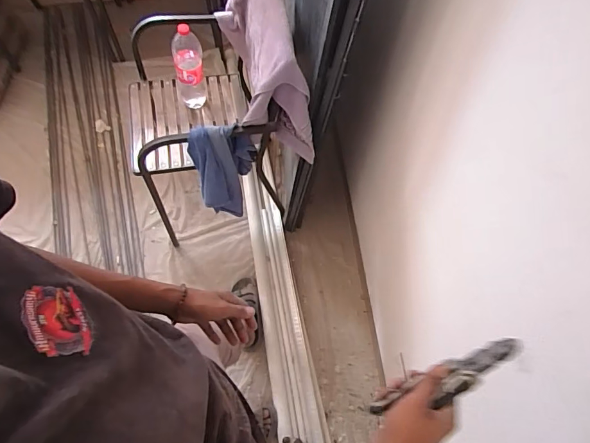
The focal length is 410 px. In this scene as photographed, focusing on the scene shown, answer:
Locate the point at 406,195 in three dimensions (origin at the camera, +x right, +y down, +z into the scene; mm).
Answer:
(331, -75, 1210)

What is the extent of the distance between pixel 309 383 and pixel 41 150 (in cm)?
155.0

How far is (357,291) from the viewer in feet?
5.183

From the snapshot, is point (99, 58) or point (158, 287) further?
point (99, 58)

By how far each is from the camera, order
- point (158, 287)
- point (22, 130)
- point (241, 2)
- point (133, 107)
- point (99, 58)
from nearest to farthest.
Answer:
point (158, 287) → point (241, 2) → point (133, 107) → point (22, 130) → point (99, 58)

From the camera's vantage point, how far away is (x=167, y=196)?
1744 mm

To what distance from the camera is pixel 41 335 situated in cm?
27.0

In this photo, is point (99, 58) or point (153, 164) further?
point (99, 58)

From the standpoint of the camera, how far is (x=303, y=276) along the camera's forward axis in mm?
1685

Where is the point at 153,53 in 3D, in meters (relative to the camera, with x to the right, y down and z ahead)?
(-0.706, -0.835, 2.074)

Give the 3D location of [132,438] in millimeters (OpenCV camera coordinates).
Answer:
(-108, 144, 267)

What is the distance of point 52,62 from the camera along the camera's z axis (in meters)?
2.124

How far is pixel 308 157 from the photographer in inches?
49.06

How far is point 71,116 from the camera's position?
1915 millimetres

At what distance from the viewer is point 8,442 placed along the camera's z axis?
0.634ft

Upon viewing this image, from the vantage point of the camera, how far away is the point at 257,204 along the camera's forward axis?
1.713 m

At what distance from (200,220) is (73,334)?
4.710ft

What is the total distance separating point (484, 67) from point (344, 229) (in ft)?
2.652

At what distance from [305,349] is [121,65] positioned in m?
1.618

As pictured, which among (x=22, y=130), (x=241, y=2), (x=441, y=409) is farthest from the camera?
(x=22, y=130)

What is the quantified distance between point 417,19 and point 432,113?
231 millimetres

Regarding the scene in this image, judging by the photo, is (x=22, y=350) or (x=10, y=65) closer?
(x=22, y=350)

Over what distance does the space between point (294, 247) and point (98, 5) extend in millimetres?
1488
